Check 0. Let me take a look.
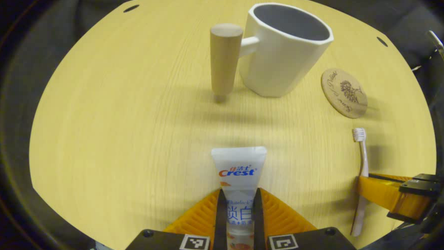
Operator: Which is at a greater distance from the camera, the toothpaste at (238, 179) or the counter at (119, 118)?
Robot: the counter
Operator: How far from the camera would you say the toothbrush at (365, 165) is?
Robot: 13.2 centimetres
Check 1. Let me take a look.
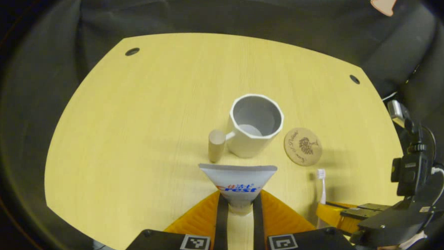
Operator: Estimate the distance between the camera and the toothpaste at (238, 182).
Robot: 8.9 centimetres
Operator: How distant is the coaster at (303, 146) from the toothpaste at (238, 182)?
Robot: 24.4 centimetres
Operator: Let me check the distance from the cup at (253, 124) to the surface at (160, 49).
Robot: 42.7 centimetres
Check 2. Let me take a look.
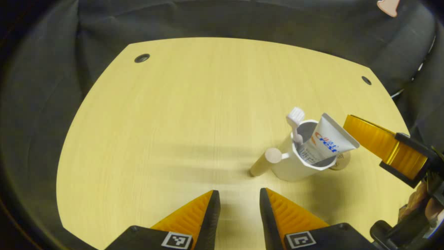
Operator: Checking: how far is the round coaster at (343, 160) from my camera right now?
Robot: 25.4 centimetres
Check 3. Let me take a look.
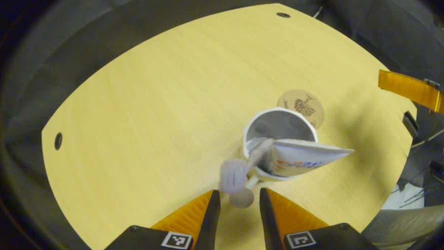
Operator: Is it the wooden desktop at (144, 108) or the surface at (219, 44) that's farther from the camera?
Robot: the surface at (219, 44)
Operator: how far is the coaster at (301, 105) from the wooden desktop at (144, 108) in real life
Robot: 26.0 centimetres
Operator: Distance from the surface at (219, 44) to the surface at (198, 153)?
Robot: 25.3 centimetres
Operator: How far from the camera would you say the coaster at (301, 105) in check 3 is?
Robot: 23.9 centimetres
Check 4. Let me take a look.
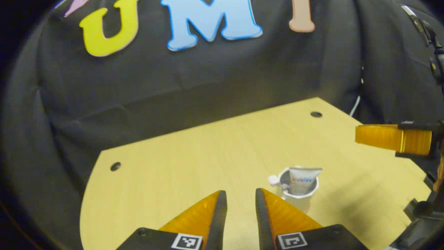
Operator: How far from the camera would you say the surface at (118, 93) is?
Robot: 48.9 centimetres
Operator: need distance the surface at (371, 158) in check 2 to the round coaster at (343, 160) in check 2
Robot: 11.3 centimetres
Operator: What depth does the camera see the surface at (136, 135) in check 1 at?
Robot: 28.2 centimetres
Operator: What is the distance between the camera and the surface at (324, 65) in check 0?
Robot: 19.3 centimetres
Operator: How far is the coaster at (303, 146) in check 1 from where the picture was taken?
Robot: 28.2 centimetres
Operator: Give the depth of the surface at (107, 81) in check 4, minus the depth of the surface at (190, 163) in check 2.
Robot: 19.6 centimetres
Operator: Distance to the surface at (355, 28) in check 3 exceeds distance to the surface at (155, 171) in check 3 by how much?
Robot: 23.3 centimetres
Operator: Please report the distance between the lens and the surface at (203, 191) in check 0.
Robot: 14.1 centimetres
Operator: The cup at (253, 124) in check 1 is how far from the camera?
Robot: 28.1 centimetres
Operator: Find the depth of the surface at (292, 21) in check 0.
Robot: 12.4 centimetres
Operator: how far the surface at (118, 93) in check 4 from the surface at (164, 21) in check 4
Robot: 32.2 centimetres
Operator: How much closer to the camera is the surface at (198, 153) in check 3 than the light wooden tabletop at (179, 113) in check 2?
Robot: 9.3 centimetres
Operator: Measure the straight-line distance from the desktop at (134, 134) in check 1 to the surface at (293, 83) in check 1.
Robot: 40.7 centimetres
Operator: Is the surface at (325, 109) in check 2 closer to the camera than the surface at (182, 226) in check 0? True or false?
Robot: false
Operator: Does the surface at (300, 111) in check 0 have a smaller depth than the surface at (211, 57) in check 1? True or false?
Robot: true
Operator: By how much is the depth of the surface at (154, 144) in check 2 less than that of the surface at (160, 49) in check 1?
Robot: 18.8 centimetres
